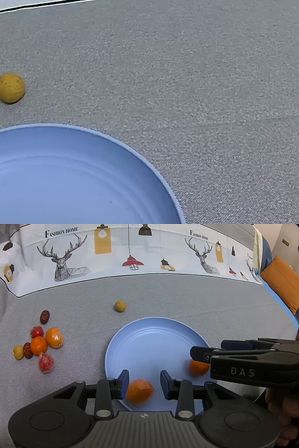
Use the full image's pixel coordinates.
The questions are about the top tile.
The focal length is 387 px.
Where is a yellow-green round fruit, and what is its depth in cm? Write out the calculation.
Pixel: (11, 87)
Edge pixels: (9, 72), (11, 104)
Apparent size = sqrt((11 - 9)**2 + (104 - 72)**2) = 32 px
True size ~ 2.9 cm
Depth = focal length * true size / apparent size = 387 * 2.9 / 32 = 35.1 cm
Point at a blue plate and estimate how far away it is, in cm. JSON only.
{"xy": [48, 183], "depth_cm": 27.0}
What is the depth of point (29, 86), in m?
0.353
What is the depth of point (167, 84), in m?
0.329
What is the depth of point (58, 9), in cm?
42.8
